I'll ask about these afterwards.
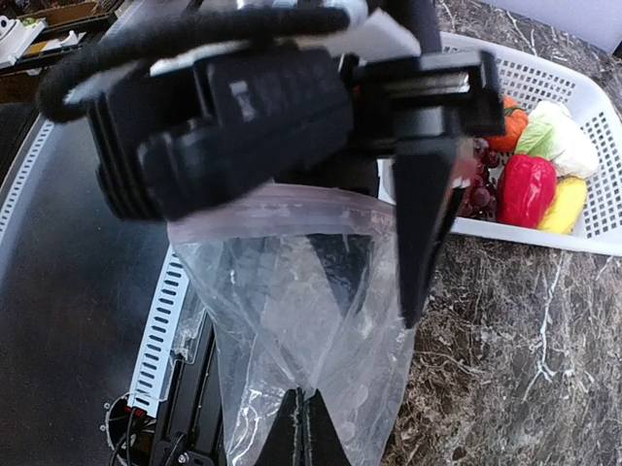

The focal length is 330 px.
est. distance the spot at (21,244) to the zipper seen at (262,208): 20.7 inches
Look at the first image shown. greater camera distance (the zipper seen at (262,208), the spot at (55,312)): the spot at (55,312)
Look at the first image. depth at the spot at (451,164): 3.7 inches
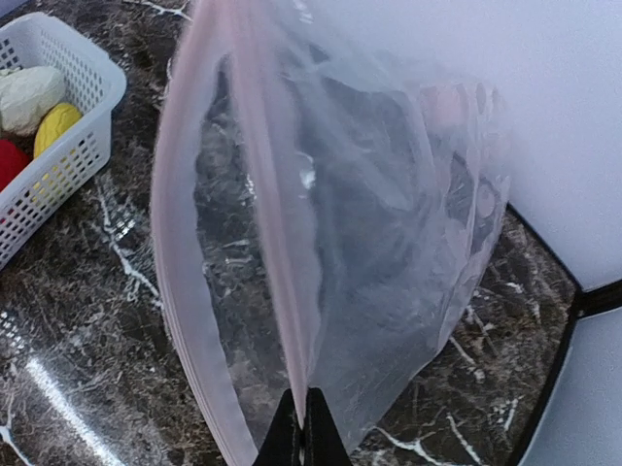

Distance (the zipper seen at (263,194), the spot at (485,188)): 10.9 inches
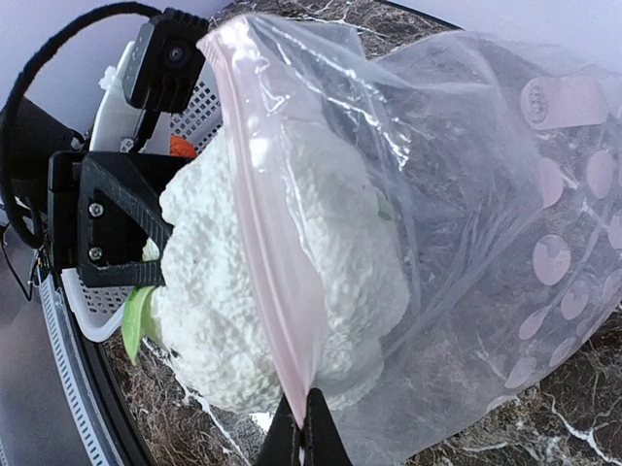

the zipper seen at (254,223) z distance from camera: 3.3 inches
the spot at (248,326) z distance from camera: 3.6 inches
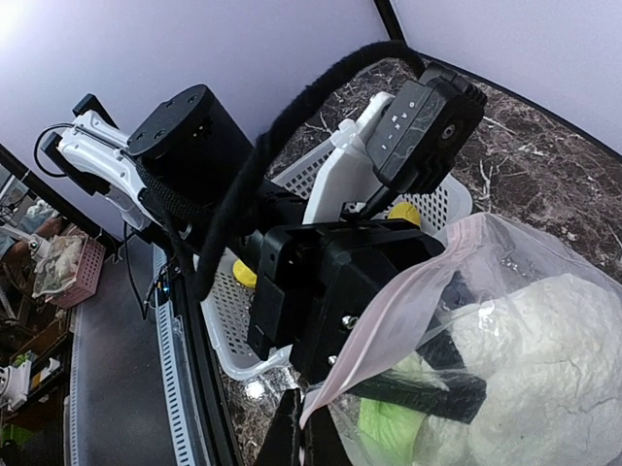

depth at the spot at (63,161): 12.7 inches
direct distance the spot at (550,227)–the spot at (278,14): 28.3 inches
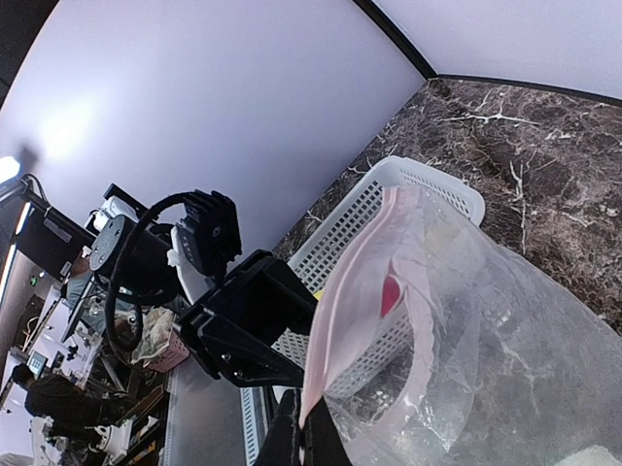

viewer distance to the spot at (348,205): 21.5 inches
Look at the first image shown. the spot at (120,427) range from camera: 11.8 inches
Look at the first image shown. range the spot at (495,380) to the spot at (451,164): 12.5 inches
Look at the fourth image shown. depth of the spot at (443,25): 23.4 inches
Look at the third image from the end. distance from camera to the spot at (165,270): 3.9 inches
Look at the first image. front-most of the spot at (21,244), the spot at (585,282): the spot at (585,282)
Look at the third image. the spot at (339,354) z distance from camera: 3.5 inches
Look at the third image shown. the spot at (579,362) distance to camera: 8.5 inches
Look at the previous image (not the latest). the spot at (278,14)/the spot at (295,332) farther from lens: the spot at (278,14)
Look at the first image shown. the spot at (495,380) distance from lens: 11.7 inches
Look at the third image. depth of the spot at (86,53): 22.4 inches
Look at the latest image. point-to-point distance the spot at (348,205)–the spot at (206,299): 14.1 inches
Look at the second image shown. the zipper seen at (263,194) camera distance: 13.1 inches
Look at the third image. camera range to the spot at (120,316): 10.6 inches
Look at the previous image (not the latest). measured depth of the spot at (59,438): 22.4 inches
